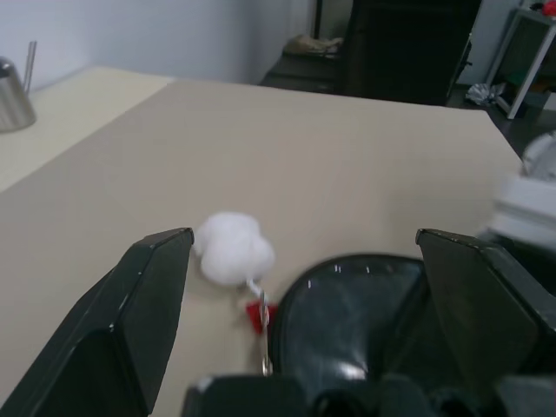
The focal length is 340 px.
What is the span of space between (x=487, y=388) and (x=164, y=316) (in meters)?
0.07

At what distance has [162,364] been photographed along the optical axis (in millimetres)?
75

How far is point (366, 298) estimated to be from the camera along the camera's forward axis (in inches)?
9.68

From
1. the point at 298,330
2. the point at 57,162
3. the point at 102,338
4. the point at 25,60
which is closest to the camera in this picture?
the point at 102,338

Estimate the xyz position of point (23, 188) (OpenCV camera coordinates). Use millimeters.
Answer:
(-270, -25, 358)

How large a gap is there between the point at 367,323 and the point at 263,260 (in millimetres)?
88

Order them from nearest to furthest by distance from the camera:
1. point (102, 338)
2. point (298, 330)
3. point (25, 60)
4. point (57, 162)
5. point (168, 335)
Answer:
1. point (102, 338)
2. point (168, 335)
3. point (298, 330)
4. point (57, 162)
5. point (25, 60)

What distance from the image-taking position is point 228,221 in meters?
0.28

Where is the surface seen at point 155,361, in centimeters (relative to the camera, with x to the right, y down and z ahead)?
(-2.6, 3.1, 7.1)

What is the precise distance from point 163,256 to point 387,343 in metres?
0.18

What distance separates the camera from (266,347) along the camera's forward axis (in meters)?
0.23

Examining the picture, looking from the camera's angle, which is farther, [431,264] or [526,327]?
[431,264]

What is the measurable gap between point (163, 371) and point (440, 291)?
71 mm

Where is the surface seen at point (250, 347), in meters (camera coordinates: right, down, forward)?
(-0.018, 0.088, 0.223)

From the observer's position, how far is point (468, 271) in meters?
0.08

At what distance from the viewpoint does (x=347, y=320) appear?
9.23 inches

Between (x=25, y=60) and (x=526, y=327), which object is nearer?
(x=526, y=327)

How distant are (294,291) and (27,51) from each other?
0.58 meters

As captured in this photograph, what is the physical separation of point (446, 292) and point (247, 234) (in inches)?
7.70

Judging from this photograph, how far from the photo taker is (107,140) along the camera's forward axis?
0.45 metres

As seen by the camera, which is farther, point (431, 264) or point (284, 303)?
point (284, 303)

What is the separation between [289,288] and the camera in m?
0.25

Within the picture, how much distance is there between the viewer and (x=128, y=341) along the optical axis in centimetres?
6.2
